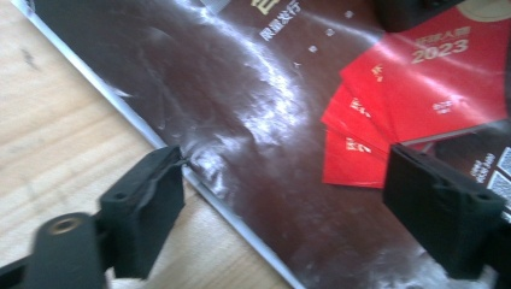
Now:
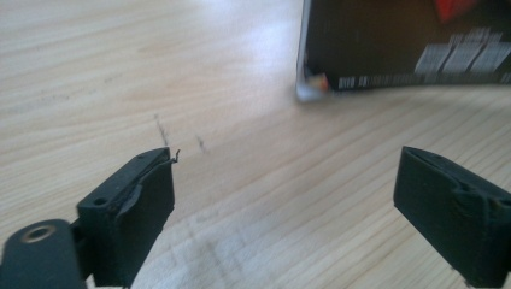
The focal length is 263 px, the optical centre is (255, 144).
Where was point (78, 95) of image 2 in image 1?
out of view
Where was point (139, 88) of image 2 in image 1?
out of view
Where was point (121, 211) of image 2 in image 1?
on the gripper
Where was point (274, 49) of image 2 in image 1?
out of view
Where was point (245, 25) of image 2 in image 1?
out of view
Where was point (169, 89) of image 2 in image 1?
out of view
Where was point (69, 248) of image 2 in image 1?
on the gripper
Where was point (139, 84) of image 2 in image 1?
out of view
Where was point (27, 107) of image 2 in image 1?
out of view
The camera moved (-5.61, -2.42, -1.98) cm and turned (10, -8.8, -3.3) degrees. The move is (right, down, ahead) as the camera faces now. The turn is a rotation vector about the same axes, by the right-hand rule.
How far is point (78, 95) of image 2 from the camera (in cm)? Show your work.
Match in image 1: out of view, so can't triangulate
Depth ≈ 19.8 cm
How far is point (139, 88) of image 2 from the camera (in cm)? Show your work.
Match in image 1: out of view, so can't triangulate
Depth ≈ 20.5 cm
